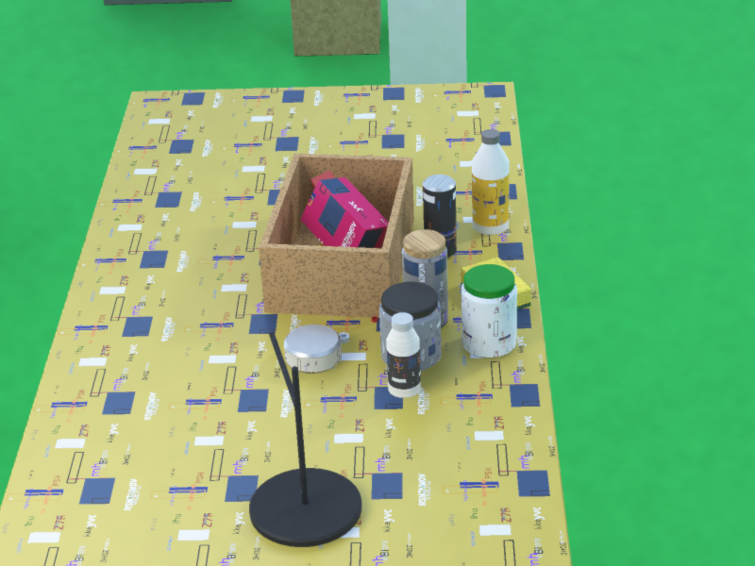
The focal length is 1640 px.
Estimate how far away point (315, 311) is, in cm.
255.3
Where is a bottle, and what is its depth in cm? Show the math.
Position in the image: (403, 357)
Edge pixels: (387, 355), (419, 354)
Apparent size = √((419 − 387)² + (355 − 354)²) = 32 px
Physical size ≈ 4.6 cm
Depth = focal length × physical size ÷ apparent size = 1640 × 4.6 ÷ 32 = 235.7 cm
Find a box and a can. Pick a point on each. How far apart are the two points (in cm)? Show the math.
Box: at (343, 216), depth ≈ 258.3 cm
Can: at (441, 208), depth ≈ 262.1 cm
Gap in the image plane ≈ 15.5 cm
Depth gap = 262.1 − 258.3 = 3.8 cm
Distance = √(gap in the image plane² + depth gap²) = √(15.5² + 3.8²) = 16.0 cm
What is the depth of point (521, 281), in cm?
255.4
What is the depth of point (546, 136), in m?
4.908
